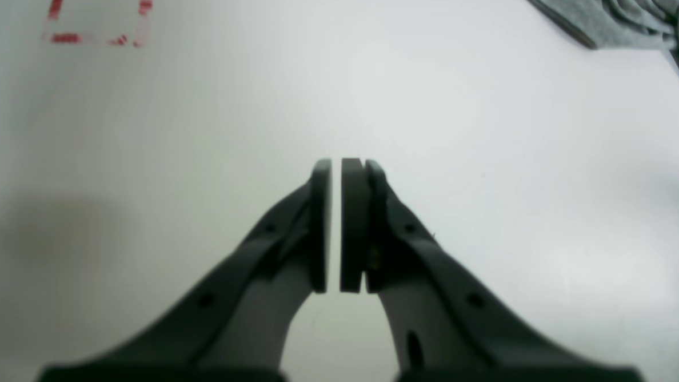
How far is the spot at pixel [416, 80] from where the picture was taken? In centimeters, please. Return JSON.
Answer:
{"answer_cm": 26.1}
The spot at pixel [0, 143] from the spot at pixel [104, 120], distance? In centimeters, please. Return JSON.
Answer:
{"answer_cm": 7.8}
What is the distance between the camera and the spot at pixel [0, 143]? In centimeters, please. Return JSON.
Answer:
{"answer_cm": 23.8}
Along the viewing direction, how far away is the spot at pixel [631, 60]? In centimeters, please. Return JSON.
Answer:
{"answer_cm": 27.6}
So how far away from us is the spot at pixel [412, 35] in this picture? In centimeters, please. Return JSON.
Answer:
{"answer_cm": 27.2}
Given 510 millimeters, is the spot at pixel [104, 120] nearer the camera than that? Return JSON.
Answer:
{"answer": true}
